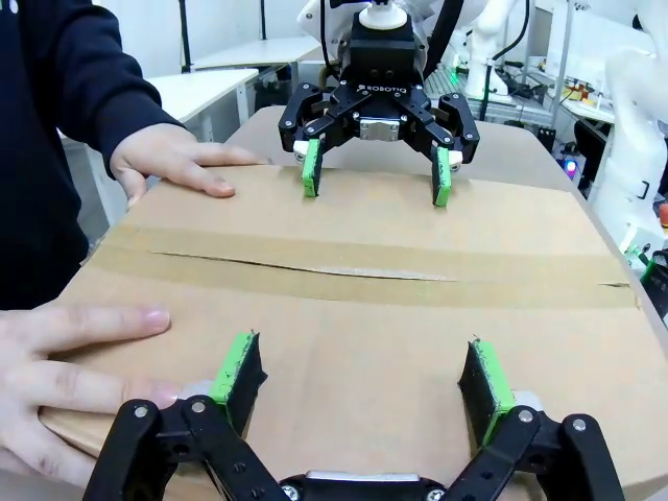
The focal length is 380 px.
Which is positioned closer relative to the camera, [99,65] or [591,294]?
[591,294]

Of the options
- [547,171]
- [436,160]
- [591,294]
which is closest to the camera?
[591,294]

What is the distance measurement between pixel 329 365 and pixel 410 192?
159mm

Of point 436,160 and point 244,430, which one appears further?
point 436,160

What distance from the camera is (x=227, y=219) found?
0.236 meters

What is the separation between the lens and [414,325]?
0.162 meters

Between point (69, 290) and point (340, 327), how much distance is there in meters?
0.156

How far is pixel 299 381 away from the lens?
140 millimetres

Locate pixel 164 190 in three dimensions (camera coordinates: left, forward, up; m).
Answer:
(0.138, 0.285, 0.053)

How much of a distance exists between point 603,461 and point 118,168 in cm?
37.6

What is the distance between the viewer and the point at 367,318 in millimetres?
166

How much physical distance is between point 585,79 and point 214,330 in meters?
2.071

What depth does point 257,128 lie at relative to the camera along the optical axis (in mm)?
680

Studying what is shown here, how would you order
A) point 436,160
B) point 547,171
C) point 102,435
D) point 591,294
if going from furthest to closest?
point 547,171 → point 436,160 → point 591,294 → point 102,435

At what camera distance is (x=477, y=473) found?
7.2 cm

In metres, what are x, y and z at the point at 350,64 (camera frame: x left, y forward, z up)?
(-0.013, 0.277, 0.154)

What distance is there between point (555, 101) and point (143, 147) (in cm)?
161.6

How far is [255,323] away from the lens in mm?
165

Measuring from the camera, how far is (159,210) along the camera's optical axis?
0.260 metres

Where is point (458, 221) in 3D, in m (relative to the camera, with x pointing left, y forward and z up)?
(-0.078, 0.227, 0.021)

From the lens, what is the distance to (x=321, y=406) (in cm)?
13.1

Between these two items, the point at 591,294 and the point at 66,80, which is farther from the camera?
the point at 66,80

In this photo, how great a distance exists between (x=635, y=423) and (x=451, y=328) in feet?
0.319
